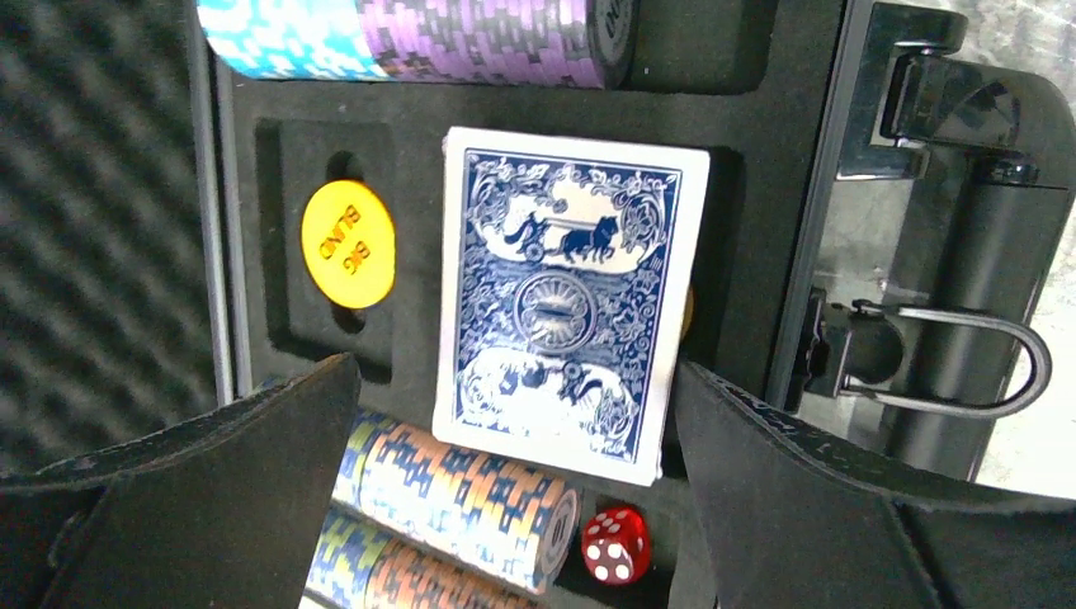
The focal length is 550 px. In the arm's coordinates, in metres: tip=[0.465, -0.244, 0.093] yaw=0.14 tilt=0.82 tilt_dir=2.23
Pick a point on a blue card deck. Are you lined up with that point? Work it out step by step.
Blue card deck: at (565, 298)
Going straight down, the gripper lands at: (520, 368)
Error right in the picture ≈ 0.012 m
Error up in the picture ≈ 0.022 m
Picture right, in the arm's axes = (cos(yaw), sin(yaw)) = (cos(0.14), sin(0.14)) = (0.990, 0.140)
Picture up, in the arm's axes = (-sin(yaw), cos(yaw)) = (-0.140, 0.990)
Move = error right × picture right + error up × picture up = 0.012 × (0.990, 0.140) + 0.022 × (-0.140, 0.990) = (0.009, 0.023) m
Goal = tip + move = (0.465, -0.244) + (0.009, 0.023) = (0.474, -0.221) m
Length of the move = √(0.009² + 0.023²) = 0.025 m
Lined up (within 0.02 m)? 0.025 ≥ 0.02, so no
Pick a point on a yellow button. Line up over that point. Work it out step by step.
Yellow button: at (348, 244)
Going straight down, the gripper lands at: (520, 368)
Error right in the picture ≈ -0.090 m
Error up in the picture ≈ 0.029 m
Picture right, in the arm's axes = (cos(yaw), sin(yaw)) = (cos(0.14), sin(0.14)) = (0.990, 0.140)
Picture up, in the arm's axes = (-sin(yaw), cos(yaw)) = (-0.140, 0.990)
Move = error right × picture right + error up × picture up = -0.090 × (0.990, 0.140) + 0.029 × (-0.140, 0.990) = (-0.093, 0.016) m
Goal = tip + move = (0.465, -0.244) + (-0.093, 0.016) = (0.372, -0.228) m
Length of the move = √((-0.093)² + 0.016²) = 0.094 m
Lined up already (within 0.02 m)? 0.094 ≥ 0.02, so no
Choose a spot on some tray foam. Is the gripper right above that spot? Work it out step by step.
Tray foam: at (749, 126)
Going straight down, the gripper lands at: (520, 368)
Error right in the picture ≈ 0.053 m
Error up in the picture ≈ 0.064 m
Picture right, in the arm's axes = (cos(yaw), sin(yaw)) = (cos(0.14), sin(0.14)) = (0.990, 0.140)
Picture up, in the arm's axes = (-sin(yaw), cos(yaw)) = (-0.140, 0.990)
Move = error right × picture right + error up × picture up = 0.053 × (0.990, 0.140) + 0.064 × (-0.140, 0.990) = (0.044, 0.071) m
Goal = tip + move = (0.465, -0.244) + (0.044, 0.071) = (0.509, -0.173) m
Length of the move = √(0.044² + 0.071²) = 0.084 m
Lined up (within 0.02 m)? 0.084 ≥ 0.02, so no
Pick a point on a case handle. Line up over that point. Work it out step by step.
Case handle: at (976, 317)
Going straight down, the gripper lands at: (520, 368)
Error right in the picture ≈ 0.108 m
Error up in the picture ≈ 0.019 m
Picture right, in the arm's axes = (cos(yaw), sin(yaw)) = (cos(0.14), sin(0.14)) = (0.990, 0.140)
Picture up, in the arm's axes = (-sin(yaw), cos(yaw)) = (-0.140, 0.990)
Move = error right × picture right + error up × picture up = 0.108 × (0.990, 0.140) + 0.019 × (-0.140, 0.990) = (0.104, 0.034) m
Goal = tip + move = (0.465, -0.244) + (0.104, 0.034) = (0.569, -0.210) m
Length of the move = √(0.104² + 0.034²) = 0.109 m
Lined up already (within 0.02 m)? 0.109 ≥ 0.02, so no
